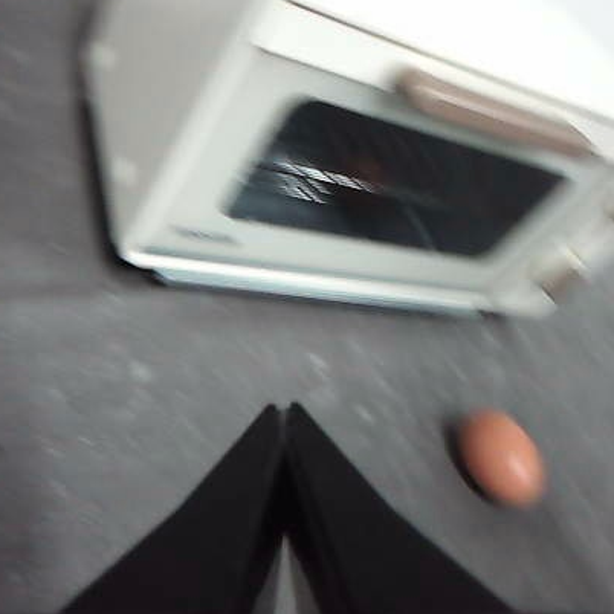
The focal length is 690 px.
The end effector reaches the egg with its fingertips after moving 5.2in right, 7.7in down and 9.9in forward.
